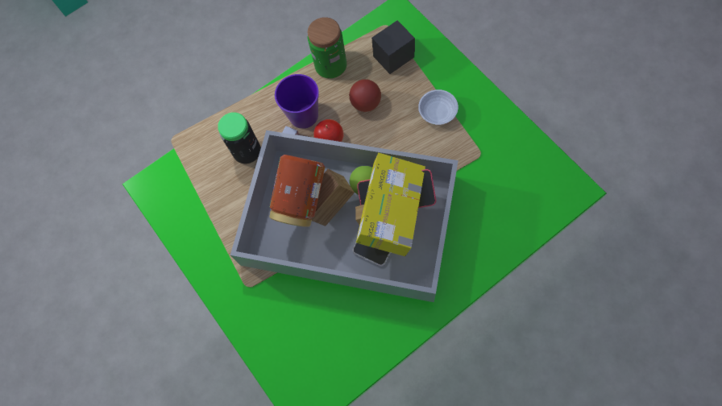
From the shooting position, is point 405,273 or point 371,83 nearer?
point 405,273

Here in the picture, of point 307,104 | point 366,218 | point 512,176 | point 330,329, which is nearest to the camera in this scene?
point 366,218

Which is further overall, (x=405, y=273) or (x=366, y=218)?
(x=405, y=273)

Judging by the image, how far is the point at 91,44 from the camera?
2478 mm

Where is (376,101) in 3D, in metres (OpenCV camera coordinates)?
(0.032, -0.208, 1.256)

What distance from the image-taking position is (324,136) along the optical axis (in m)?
1.23

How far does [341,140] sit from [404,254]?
295 mm

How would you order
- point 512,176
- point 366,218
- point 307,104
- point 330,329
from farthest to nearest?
point 307,104
point 512,176
point 330,329
point 366,218

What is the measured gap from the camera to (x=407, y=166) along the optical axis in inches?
45.01

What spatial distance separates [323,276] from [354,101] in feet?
1.20

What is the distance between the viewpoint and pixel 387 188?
43.70 inches

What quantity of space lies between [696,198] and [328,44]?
1.50 metres

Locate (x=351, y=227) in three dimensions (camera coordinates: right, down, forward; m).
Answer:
(-0.018, 0.048, 1.208)

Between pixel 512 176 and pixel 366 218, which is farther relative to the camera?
pixel 512 176

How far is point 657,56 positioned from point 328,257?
171.5cm

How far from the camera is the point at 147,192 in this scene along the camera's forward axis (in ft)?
4.18

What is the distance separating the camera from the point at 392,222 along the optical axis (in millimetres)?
1078

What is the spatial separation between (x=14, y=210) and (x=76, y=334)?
1.787 ft

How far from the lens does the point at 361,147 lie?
3.898ft

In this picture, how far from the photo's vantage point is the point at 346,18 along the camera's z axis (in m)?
2.43

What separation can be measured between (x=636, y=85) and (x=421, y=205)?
147.3cm

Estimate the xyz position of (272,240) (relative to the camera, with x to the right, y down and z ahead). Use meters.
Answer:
(-0.174, 0.074, 1.210)

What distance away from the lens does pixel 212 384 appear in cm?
197.4
